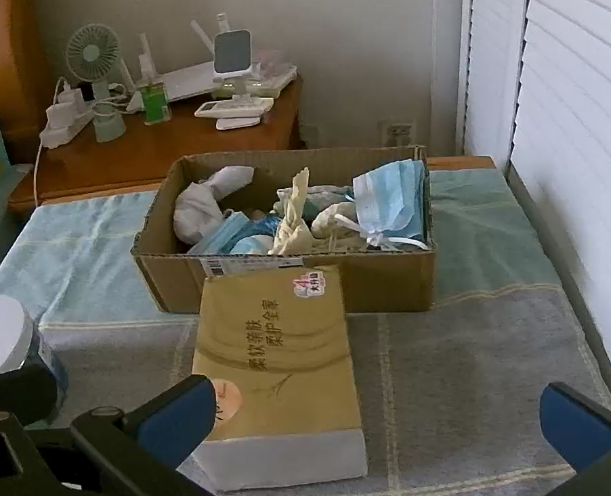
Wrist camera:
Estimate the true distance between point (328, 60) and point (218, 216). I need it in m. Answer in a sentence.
Between point (328, 60) and point (218, 216), the distance is 0.668 m.

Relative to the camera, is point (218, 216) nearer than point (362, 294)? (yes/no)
No

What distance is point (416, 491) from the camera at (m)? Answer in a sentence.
Point (416, 491) has a depth from the camera of 0.264 m.

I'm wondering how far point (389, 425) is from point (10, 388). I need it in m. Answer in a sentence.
The 3D distance between point (10, 388) and point (389, 425) comes to 0.230 m.

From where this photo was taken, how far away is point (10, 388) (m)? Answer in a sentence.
Point (10, 388) sits 0.138 m from the camera.

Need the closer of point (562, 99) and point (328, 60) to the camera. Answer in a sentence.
Of point (562, 99) and point (328, 60), nearest the camera position is point (562, 99).

